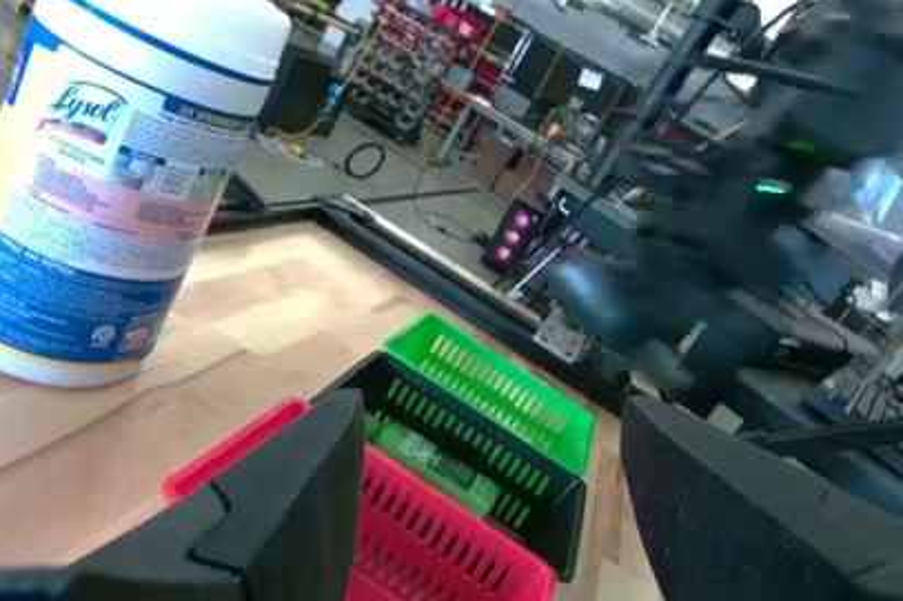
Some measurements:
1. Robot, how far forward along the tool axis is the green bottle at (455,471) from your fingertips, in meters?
0.260 m in the pointing direction.
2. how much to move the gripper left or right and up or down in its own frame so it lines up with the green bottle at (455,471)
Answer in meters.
The gripper should go 0.004 m to the right and 0.182 m down.
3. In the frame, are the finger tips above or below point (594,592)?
The finger tips appear above point (594,592) in the frame.
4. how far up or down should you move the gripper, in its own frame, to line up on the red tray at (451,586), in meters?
The TCP, moving up or down in the end effector's frame to center on the red tray at (451,586), needs to go 0.178 m down.
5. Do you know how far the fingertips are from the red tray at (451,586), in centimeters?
24.2 cm.
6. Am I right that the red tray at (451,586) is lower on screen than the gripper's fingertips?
Yes.
